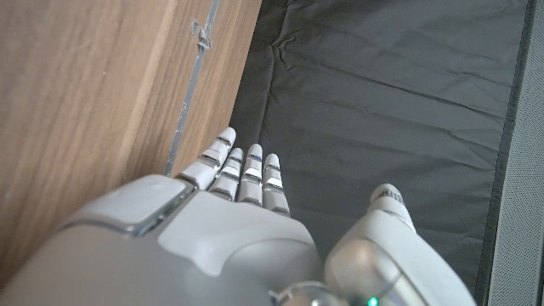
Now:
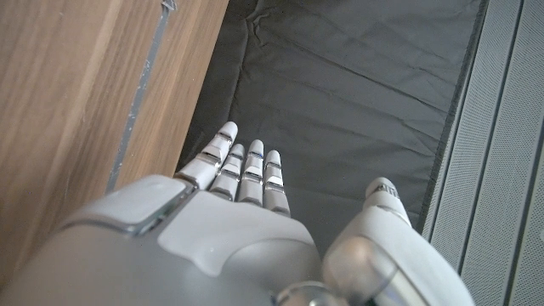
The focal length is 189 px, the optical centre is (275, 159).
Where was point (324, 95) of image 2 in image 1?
[357, 112]
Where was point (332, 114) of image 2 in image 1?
[368, 131]
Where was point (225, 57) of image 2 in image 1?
[253, 84]
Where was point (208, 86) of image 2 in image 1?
[237, 114]
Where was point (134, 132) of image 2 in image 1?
[172, 175]
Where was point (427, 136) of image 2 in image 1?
[482, 147]
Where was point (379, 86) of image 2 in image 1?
[418, 96]
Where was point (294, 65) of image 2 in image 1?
[323, 84]
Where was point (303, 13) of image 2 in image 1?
[329, 32]
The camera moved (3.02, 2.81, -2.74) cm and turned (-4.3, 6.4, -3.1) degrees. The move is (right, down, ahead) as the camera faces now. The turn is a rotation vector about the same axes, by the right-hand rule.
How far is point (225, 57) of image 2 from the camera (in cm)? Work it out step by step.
Match in image 1: (253, 84)
Lens distortion: small, but non-square pixels can throw off triangulation
Depth by eye ≈ 51.5 cm
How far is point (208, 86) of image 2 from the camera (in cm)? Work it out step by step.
Match in image 1: (237, 114)
Lens distortion: small
Corrected for the turn = (237, 114) rotated by (4.3, -6.4, 3.1) degrees = (216, 94)
Parallax in x = 216 − 208 = 8 px, too small to triangulate
Depth by eye ≈ 50.8 cm
